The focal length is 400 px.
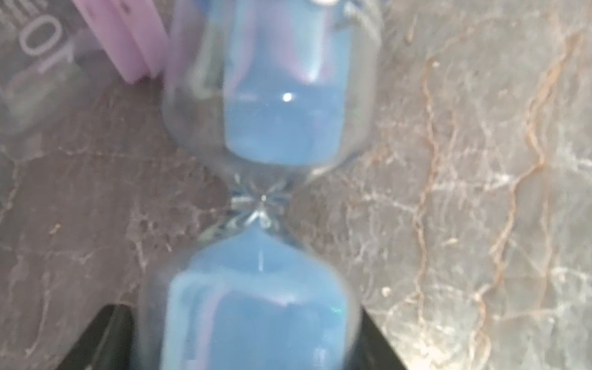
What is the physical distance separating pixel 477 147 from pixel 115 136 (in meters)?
0.103

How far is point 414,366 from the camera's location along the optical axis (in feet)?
0.326

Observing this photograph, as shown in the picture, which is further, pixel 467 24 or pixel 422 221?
pixel 467 24

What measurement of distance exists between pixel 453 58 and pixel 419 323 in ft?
0.256

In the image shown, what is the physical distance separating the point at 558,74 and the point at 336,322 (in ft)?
0.359

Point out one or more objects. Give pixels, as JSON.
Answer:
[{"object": "blue hourglass", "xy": [257, 265]}]

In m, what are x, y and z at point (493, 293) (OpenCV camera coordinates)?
(0.049, 0.027, 0.110)

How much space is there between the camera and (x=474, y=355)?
103 millimetres

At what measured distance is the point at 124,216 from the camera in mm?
101

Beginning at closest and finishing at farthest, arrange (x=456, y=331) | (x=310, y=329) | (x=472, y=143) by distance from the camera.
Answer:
(x=310, y=329)
(x=456, y=331)
(x=472, y=143)

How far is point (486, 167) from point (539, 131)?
2.1cm

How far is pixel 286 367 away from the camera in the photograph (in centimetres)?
7.1

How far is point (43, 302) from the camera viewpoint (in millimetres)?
89

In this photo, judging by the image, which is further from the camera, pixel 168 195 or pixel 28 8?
pixel 168 195

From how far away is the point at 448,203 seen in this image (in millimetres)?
118

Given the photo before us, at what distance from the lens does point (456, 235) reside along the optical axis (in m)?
0.115

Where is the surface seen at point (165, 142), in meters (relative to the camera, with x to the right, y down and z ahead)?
(-0.037, -0.011, 0.112)

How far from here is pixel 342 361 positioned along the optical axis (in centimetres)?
7.7
